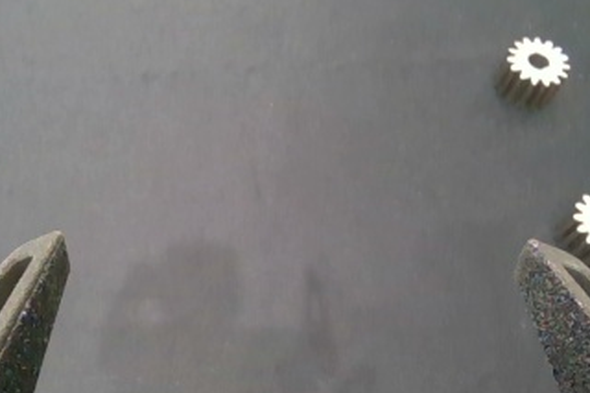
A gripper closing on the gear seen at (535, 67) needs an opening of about 4 centimeters.
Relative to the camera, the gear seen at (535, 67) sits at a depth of 41 centimeters.
